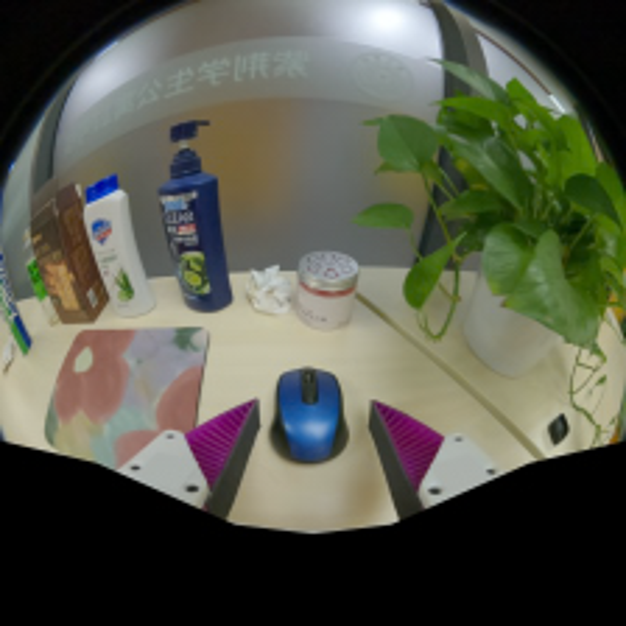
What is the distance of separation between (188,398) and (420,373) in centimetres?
24.4

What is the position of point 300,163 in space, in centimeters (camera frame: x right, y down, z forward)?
(-2.2, -25.4, 36.3)

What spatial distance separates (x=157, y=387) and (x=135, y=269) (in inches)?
6.29

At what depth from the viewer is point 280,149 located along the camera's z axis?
342 mm

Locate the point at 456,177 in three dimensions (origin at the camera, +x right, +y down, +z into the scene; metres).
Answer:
(0.274, -0.258, 0.353)

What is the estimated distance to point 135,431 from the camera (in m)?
0.164

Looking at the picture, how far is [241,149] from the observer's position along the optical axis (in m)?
0.333

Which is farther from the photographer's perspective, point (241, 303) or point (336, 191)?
point (336, 191)

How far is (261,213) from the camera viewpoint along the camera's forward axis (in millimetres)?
416

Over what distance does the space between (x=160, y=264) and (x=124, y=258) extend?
0.236 m

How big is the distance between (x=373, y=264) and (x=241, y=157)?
0.341m

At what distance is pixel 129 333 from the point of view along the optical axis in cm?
25.8

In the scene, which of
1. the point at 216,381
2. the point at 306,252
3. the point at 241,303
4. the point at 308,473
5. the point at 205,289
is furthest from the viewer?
the point at 306,252

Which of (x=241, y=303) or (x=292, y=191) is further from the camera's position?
(x=292, y=191)

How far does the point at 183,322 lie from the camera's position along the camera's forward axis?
286mm

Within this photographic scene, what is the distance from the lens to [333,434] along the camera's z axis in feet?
0.534

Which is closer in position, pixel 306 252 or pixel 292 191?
pixel 292 191

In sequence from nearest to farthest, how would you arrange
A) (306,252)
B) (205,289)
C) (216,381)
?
1. (216,381)
2. (205,289)
3. (306,252)

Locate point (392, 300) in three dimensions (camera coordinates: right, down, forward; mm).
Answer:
(115, -17, 344)

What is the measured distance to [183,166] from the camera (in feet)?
0.631

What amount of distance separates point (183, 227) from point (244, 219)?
0.212m

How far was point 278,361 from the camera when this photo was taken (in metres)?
0.252

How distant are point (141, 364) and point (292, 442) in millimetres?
198
